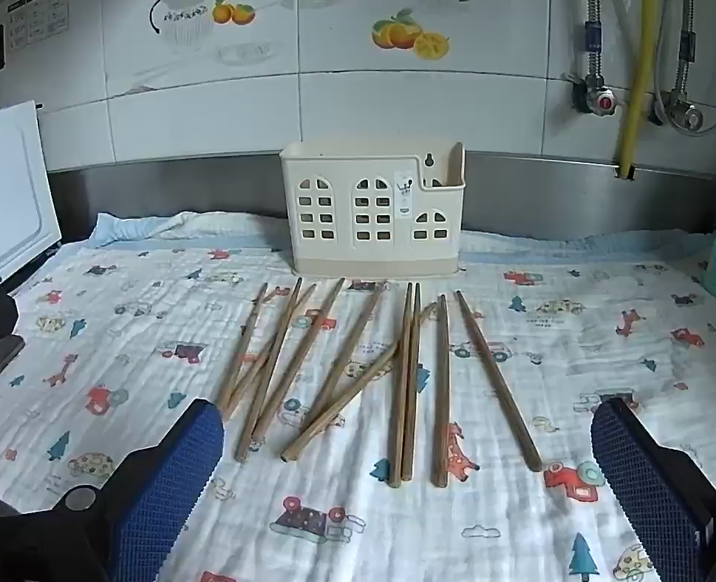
[INFO] the holder at [373, 209] distance from lens (cm): 47
[INFO] the surface at [259, 396]-to-surface at [204, 53] depth gap (cm): 21
[INFO] the surface at [46, 302]/the surface at [134, 521] farther from lens: surface at [46, 302]
[INFO] farther from viewpoint the surface at [131, 493] vs the surface at [548, 69]: surface at [548, 69]
[INFO] the surface at [386, 181] depth value (cm): 45
